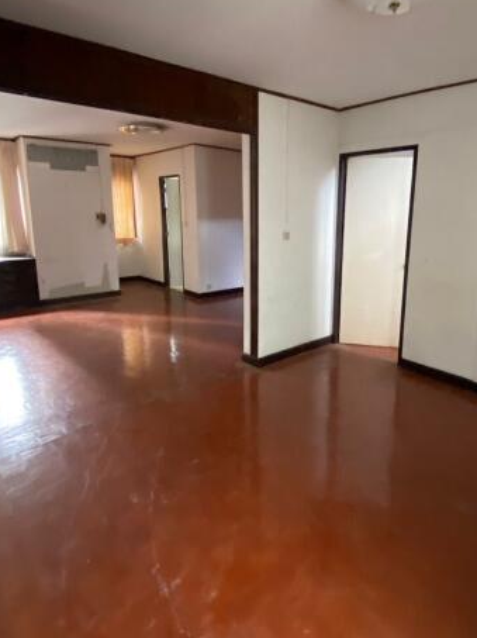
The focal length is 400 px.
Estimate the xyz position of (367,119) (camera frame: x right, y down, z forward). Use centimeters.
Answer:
(125, -192, 359)

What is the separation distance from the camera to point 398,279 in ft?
13.8

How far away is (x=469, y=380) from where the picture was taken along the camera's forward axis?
3.28m

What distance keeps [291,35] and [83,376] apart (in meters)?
3.20

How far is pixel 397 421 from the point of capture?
2907 mm

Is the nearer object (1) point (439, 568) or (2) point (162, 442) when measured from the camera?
(1) point (439, 568)

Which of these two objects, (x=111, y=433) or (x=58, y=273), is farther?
(x=58, y=273)

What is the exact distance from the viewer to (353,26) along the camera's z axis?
1998 millimetres

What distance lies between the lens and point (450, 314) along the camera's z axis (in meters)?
3.31

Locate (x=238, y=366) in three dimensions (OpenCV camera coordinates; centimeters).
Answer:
(2, 44, 393)

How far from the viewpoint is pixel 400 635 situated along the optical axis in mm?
1514

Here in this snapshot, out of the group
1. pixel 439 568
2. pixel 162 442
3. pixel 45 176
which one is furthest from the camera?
pixel 45 176

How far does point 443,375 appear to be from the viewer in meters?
3.46

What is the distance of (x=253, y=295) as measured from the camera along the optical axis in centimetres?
375

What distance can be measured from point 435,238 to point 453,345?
943mm

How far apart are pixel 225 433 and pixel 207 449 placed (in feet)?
0.70

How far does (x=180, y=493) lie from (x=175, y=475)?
0.16m

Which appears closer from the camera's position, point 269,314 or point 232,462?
point 232,462

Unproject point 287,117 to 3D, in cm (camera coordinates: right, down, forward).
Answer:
(46, -184, 348)

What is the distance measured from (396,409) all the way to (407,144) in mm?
2275

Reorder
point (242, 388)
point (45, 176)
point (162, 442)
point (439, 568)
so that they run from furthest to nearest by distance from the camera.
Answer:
point (45, 176) → point (242, 388) → point (162, 442) → point (439, 568)

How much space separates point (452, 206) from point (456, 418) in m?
1.70

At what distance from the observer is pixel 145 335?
4.92 m
